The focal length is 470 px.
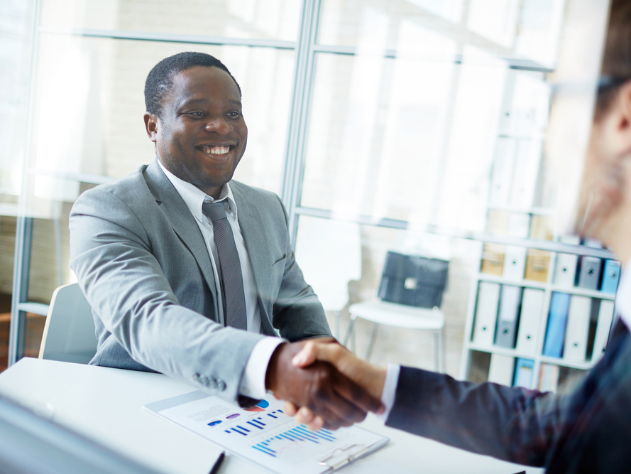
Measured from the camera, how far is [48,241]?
8.50 feet

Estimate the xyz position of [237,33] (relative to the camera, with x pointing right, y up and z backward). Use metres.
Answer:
(-0.36, 0.93, -2.18)

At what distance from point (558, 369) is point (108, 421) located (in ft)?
6.40

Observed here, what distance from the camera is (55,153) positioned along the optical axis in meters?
2.45

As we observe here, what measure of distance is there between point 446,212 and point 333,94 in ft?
2.79

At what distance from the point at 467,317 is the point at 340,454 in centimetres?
192

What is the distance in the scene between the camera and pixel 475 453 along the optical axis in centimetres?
67

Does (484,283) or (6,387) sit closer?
(6,387)

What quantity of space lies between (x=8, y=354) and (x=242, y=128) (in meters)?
1.97

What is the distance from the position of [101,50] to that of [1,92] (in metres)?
0.49

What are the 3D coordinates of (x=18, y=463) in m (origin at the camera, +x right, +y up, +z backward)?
(-0.26, -0.20, -0.42)

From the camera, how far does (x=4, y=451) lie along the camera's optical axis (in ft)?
1.44

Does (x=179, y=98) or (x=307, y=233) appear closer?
(x=179, y=98)

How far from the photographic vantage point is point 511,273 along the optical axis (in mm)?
2285

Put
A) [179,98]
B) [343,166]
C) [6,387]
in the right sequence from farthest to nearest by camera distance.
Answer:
[343,166] → [179,98] → [6,387]

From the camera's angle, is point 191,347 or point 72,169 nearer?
point 191,347

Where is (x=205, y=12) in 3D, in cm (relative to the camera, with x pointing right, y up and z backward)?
(-52, 105, -223)

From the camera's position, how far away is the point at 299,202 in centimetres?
204

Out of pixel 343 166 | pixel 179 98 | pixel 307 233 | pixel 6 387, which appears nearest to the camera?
pixel 6 387

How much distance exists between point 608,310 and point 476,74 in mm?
1270

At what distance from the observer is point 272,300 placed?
117 centimetres

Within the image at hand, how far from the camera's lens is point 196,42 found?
2.02m

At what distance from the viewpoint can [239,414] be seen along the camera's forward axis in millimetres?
787
